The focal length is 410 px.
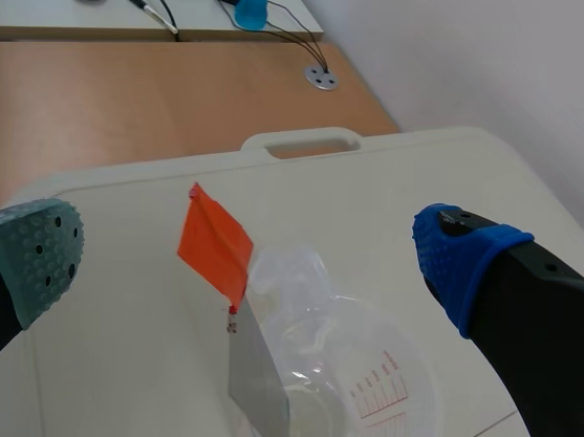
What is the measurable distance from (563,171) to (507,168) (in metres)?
0.175

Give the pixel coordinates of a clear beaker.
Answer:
(364,419)

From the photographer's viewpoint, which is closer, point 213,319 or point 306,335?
point 306,335

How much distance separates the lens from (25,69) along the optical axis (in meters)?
0.623

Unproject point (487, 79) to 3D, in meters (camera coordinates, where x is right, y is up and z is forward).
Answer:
(0.313, 0.224, 0.652)

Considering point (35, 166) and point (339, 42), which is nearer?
point (35, 166)

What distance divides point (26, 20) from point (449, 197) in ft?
2.354

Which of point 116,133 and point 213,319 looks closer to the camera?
point 213,319

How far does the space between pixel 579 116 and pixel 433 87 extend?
9.92 inches

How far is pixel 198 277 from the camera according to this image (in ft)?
0.954

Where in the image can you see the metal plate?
(260, 388)

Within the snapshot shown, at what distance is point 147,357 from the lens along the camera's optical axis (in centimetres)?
25.3

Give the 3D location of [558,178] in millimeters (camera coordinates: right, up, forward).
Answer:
(387, 58, 593)

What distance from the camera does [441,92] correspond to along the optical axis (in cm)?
72.8

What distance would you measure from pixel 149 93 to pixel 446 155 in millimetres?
488

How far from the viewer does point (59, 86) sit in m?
0.628

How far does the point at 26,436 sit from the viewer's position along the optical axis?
0.707 ft

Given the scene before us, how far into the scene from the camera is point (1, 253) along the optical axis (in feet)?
0.271

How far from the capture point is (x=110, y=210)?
0.293 meters
